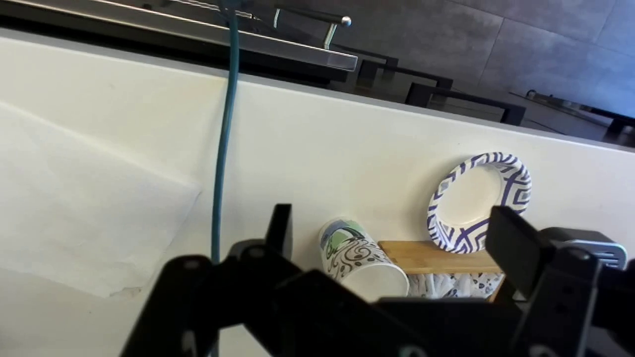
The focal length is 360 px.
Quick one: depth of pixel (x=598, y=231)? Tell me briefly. Approximately 62.0 cm.
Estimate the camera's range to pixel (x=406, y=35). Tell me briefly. Roughly 130.1 cm.
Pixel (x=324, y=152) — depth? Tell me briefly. Depth: 42.8 cm.
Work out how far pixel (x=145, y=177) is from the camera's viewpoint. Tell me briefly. Roughly 39.8 cm from the viewpoint.
